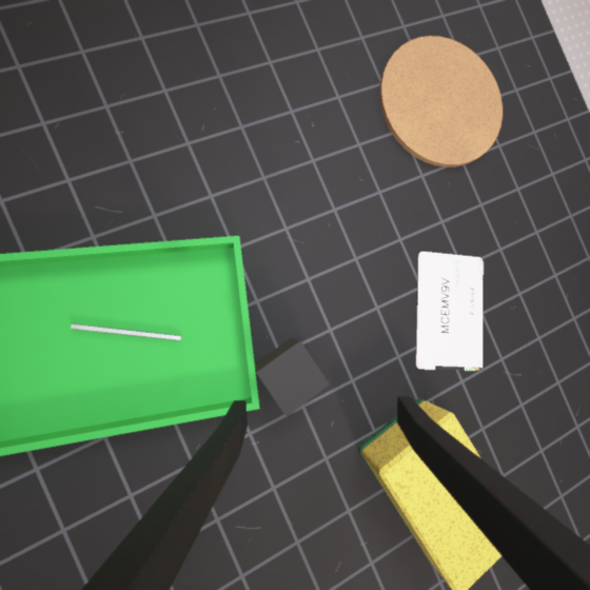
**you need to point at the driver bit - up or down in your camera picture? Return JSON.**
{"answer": "up"}

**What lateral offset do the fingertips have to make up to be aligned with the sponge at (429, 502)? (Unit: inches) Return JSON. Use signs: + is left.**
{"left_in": -2.6}

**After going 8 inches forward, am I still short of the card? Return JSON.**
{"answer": false}

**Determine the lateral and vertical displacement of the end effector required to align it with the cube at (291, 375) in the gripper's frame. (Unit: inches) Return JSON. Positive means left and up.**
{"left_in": 0.6, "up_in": 0.0}

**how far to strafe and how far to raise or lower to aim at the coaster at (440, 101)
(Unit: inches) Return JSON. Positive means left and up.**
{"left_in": -4.0, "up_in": 7.2}

